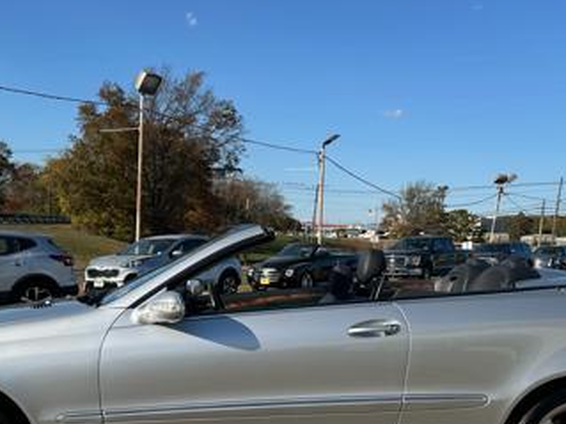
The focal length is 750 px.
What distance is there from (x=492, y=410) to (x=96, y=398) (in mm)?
1818

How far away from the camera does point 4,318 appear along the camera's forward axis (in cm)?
360

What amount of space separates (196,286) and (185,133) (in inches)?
1984

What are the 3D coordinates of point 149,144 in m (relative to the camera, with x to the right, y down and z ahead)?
(-9.29, -4.64, 52.41)

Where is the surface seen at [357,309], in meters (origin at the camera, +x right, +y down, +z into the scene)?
(0.35, 0.46, 3.50)

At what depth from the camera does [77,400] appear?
3260mm

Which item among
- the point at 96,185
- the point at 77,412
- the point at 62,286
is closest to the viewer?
the point at 77,412

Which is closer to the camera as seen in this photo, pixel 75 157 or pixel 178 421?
pixel 178 421

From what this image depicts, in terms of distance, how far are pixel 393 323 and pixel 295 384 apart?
0.54 m

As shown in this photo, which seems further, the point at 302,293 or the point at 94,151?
the point at 94,151

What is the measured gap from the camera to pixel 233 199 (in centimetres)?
6537

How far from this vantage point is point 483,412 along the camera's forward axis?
3449mm

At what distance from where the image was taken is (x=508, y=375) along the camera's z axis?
11.4 feet

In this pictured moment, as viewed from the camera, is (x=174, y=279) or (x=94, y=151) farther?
(x=94, y=151)

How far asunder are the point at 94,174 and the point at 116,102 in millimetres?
5312

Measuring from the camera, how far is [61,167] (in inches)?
2070

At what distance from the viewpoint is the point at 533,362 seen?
348 centimetres

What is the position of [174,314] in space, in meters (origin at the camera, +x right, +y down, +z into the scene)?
(-0.48, 0.46, 3.28)

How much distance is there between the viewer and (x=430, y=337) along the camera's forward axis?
3.45 metres

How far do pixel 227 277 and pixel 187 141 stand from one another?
50.2 meters

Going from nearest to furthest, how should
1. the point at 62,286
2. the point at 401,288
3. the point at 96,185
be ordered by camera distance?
1. the point at 401,288
2. the point at 62,286
3. the point at 96,185

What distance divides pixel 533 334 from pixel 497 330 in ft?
0.56

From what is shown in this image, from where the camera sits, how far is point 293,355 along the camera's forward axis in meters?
3.35
